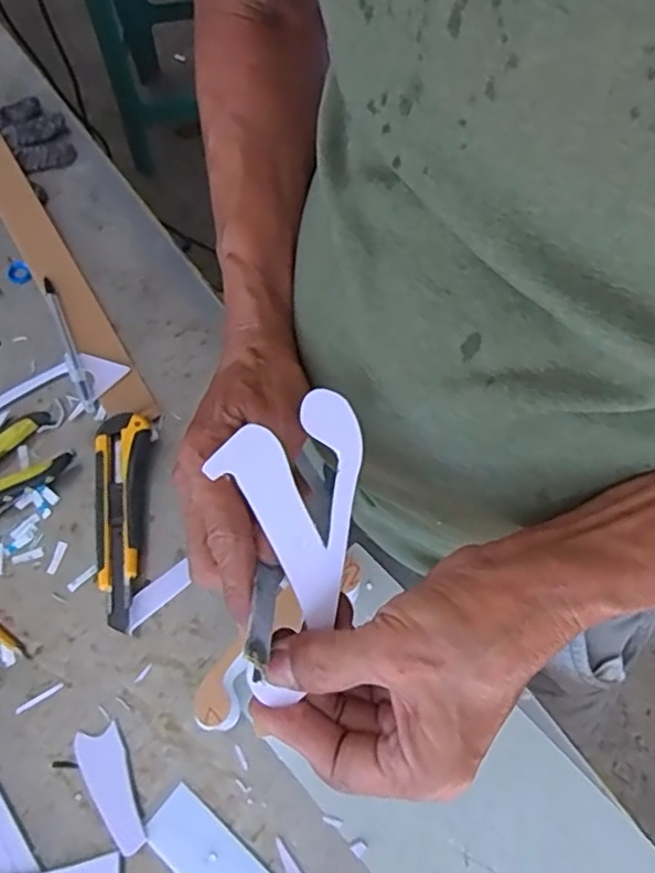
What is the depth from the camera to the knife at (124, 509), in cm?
51.0
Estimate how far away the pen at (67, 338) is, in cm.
57.8
